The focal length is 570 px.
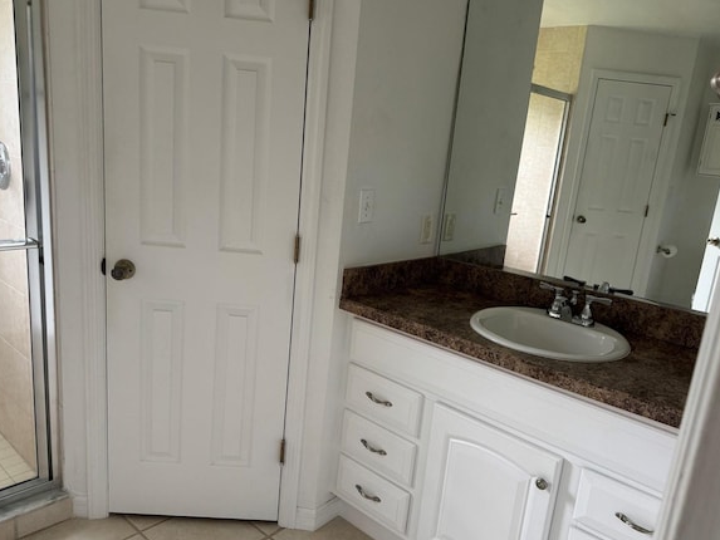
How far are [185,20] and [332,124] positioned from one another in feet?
1.66

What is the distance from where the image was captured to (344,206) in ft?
5.88

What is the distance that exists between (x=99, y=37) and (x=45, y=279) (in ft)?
2.51

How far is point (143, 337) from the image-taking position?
1.87 metres

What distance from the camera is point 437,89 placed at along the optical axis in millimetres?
2048

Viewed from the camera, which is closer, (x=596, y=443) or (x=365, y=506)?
(x=596, y=443)

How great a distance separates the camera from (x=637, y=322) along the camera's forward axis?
179 cm

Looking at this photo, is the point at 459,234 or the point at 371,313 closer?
the point at 371,313

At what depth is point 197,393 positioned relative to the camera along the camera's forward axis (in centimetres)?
192

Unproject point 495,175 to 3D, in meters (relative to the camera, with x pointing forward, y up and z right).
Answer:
(2.15, 0.36, 0.51)

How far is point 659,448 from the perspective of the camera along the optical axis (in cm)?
128

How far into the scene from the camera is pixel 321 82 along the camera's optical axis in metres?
1.71

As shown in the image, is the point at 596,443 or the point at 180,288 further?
the point at 180,288

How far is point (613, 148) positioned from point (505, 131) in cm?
41

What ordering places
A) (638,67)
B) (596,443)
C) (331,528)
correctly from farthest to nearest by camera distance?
(331,528) → (638,67) → (596,443)

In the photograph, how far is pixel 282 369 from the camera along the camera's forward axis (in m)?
1.93

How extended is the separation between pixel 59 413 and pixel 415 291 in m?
1.28

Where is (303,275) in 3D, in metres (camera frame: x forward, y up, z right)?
(1.85, -0.02, -0.18)

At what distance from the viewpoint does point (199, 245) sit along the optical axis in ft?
5.92

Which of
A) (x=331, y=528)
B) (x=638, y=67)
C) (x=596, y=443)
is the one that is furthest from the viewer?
(x=331, y=528)

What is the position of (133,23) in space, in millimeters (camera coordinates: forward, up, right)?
(1651, 701, -642)

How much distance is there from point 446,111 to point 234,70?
802 mm

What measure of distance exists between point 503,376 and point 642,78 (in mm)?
1012
